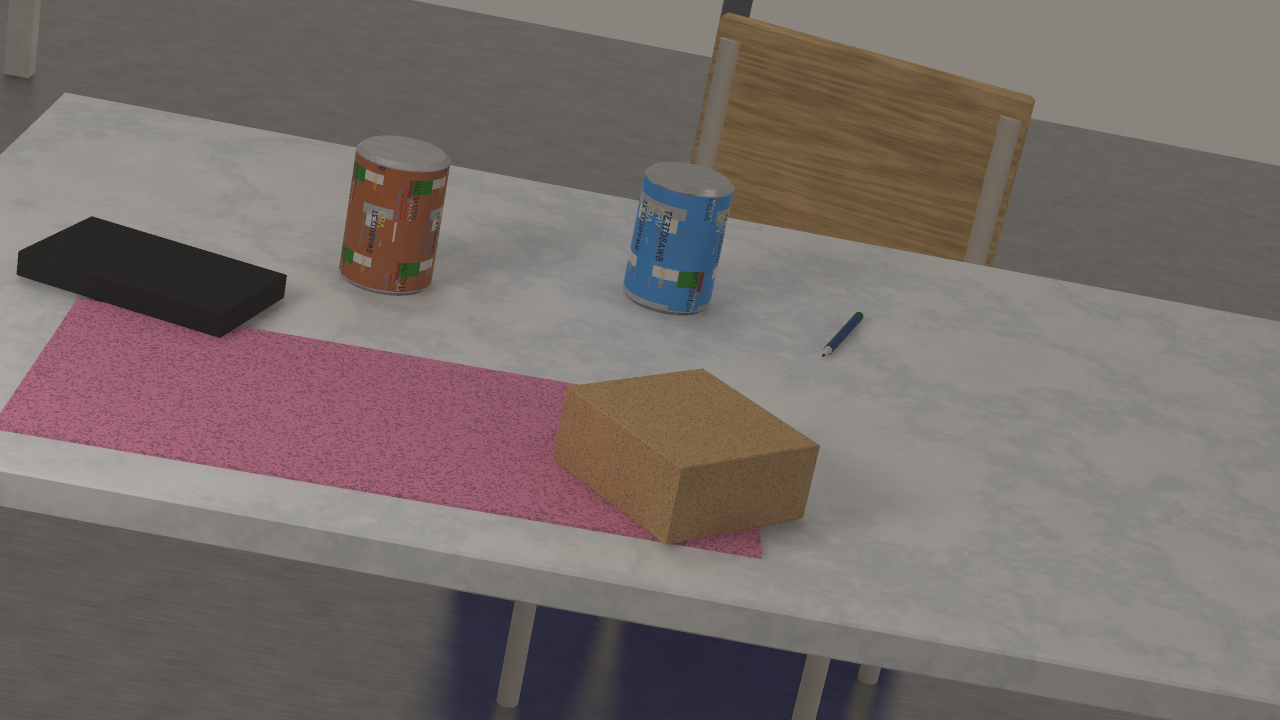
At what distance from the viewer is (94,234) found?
1.711 m

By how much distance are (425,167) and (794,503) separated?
0.424 m

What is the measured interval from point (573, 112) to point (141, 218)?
3633 millimetres

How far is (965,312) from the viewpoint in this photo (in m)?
1.982

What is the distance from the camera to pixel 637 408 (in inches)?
59.22

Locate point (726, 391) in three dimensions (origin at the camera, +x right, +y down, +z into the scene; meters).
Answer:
(0.060, 0.022, 1.560)

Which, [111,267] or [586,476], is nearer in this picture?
[586,476]

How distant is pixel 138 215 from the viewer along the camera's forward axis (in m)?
1.828

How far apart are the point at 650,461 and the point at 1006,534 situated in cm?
28.0

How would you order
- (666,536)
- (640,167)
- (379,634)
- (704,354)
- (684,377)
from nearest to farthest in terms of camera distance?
(666,536) → (684,377) → (704,354) → (379,634) → (640,167)

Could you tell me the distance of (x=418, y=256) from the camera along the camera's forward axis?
1761 mm

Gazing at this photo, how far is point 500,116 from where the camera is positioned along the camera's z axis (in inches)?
207.59

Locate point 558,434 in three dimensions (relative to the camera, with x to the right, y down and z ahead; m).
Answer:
(-0.055, 0.051, 1.530)

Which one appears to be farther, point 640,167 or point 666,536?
point 640,167

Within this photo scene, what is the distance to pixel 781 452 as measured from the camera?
1483 mm

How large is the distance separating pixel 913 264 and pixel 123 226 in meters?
0.736

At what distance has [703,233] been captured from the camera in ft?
5.959

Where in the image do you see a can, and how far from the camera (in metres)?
[677, 238], 1.814 metres
